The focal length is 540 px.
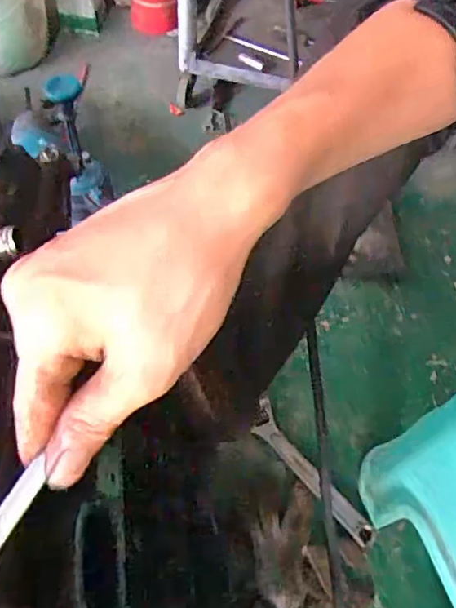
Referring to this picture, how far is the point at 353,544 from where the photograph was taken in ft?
2.624

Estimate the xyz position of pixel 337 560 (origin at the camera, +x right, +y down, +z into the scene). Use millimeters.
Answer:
(152, 344, 792)

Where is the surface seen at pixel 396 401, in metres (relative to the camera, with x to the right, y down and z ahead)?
(0.284, 0.161, 0.927)

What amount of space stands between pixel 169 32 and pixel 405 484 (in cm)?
135.6

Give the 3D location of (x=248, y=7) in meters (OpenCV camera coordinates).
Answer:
(0.051, -0.797, 1.364)

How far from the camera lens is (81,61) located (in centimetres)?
139.6

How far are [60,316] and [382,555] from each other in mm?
740

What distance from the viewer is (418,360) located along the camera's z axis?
0.971 m

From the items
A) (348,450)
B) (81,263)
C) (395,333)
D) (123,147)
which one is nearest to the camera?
(81,263)

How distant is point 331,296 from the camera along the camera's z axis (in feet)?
3.378

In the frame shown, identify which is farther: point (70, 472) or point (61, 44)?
point (61, 44)

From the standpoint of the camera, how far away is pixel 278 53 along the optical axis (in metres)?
1.284

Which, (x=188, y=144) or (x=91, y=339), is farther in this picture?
(x=188, y=144)

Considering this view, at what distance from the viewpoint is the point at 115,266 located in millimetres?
187

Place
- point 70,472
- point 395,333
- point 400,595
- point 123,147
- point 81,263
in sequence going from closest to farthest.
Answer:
point 81,263 → point 70,472 → point 400,595 → point 395,333 → point 123,147

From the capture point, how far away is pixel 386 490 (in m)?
0.776

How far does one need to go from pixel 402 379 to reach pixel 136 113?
2.701ft

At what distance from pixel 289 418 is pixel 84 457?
0.701 m

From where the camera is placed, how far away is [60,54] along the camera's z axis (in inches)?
52.44

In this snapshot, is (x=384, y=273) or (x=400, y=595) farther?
(x=384, y=273)

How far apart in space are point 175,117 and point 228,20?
0.984ft

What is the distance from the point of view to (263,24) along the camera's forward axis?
4.323 feet

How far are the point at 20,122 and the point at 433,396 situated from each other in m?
0.922
